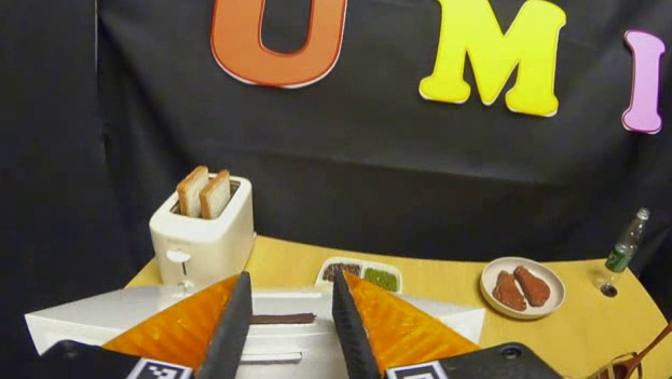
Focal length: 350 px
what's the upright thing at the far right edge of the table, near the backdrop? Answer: A clear bottle with a green label
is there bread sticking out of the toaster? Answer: Yes, two slices.
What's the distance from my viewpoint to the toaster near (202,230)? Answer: 0.434 m
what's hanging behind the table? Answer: A black cloth backdrop with big colorful letters on it.
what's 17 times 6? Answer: 17 times 6 is 102.
